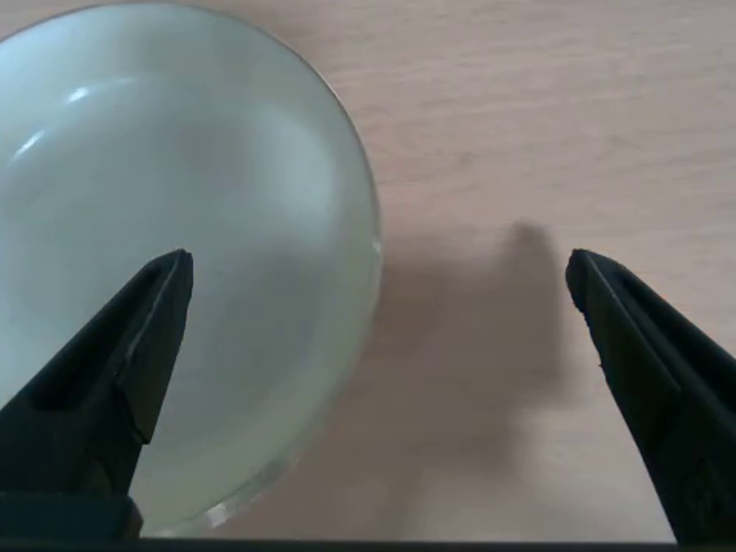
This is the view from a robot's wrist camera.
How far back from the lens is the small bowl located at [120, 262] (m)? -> about 0.134 m
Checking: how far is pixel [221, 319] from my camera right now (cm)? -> about 12.7 cm
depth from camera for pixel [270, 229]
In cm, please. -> about 13.4 cm
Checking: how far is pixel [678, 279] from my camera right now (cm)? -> about 12.7 cm
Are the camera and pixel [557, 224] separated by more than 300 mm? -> no
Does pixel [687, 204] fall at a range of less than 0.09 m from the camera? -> no
